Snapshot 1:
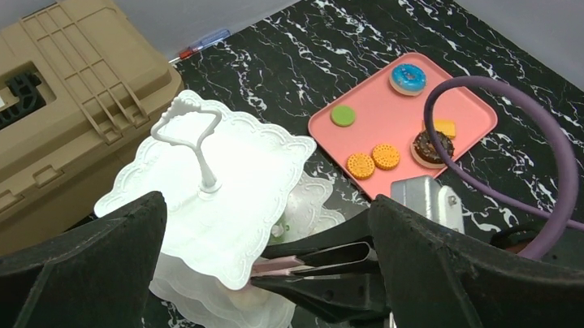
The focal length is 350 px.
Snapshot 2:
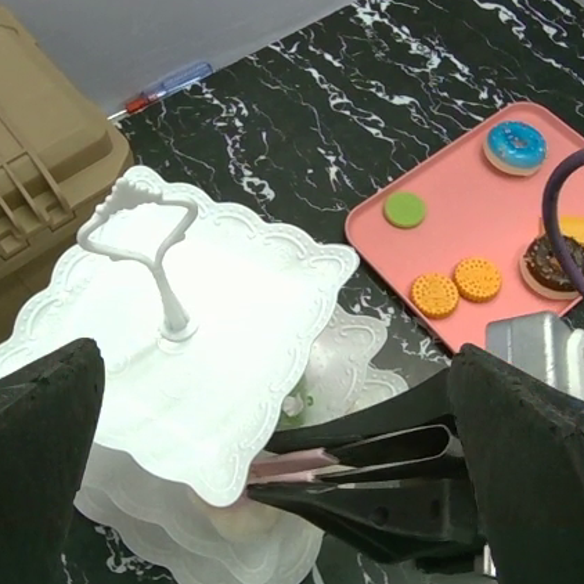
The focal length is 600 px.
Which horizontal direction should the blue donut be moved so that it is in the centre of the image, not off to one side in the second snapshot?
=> left
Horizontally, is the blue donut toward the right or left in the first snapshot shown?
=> right
